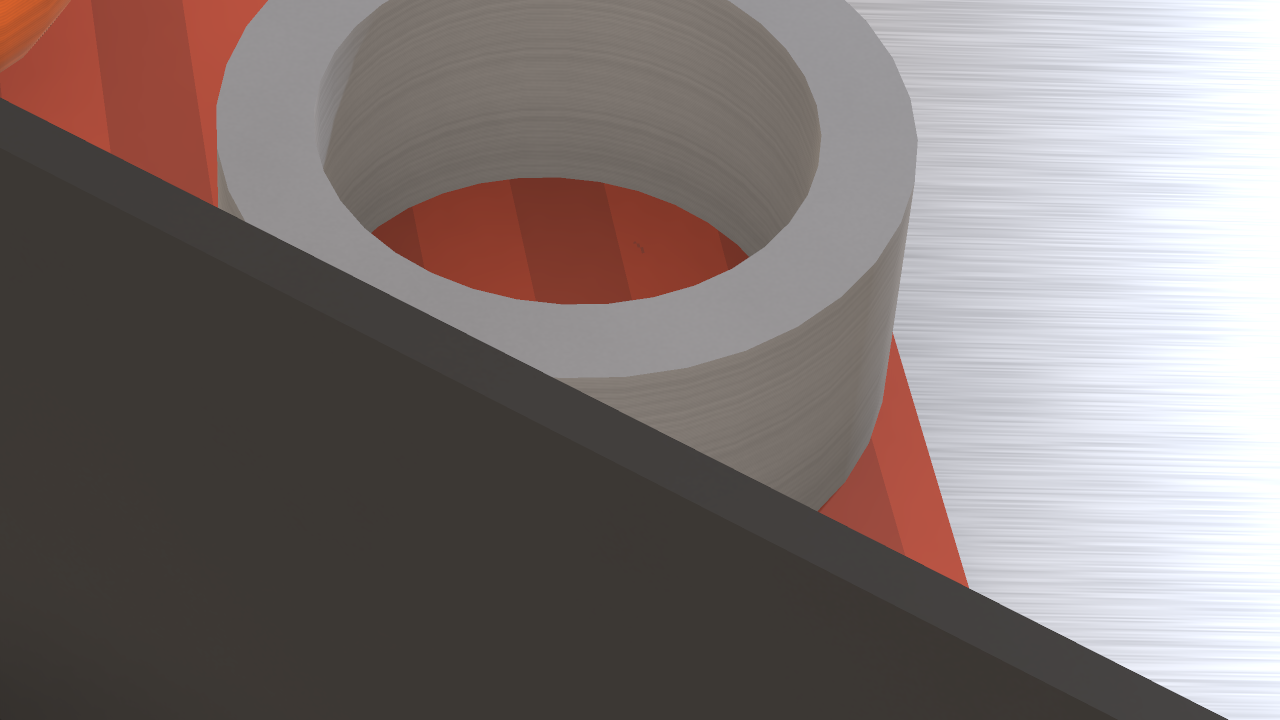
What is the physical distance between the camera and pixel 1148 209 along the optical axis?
697 mm

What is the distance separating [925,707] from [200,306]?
0.337ft

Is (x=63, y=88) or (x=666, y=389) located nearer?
(x=666, y=389)

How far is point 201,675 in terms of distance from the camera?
565mm

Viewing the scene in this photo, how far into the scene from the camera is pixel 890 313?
63.8cm

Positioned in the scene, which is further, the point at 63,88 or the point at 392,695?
the point at 63,88

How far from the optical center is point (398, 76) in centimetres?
66.0

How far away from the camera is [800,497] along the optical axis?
0.636m

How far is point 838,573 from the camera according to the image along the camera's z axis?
1.563 ft

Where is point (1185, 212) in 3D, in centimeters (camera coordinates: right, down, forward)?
(9.0, -2.4, 69.7)

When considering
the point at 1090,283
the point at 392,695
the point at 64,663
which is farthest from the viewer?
the point at 1090,283

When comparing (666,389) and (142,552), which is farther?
(666,389)

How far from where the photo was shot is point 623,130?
68.1cm

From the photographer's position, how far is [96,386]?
1.760 feet

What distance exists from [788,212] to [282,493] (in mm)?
155

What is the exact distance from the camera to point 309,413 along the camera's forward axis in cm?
51.4

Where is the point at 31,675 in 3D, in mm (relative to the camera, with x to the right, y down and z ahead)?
(-85, 44, 590)

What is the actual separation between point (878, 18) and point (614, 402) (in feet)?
0.492

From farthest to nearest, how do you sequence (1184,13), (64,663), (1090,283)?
(1184,13) > (1090,283) > (64,663)

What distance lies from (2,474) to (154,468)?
31 millimetres

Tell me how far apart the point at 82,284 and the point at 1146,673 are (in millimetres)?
187

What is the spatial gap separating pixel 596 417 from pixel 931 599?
1.81 inches

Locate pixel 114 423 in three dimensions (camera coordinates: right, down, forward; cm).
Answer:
(-6.7, 0.8, 53.9)
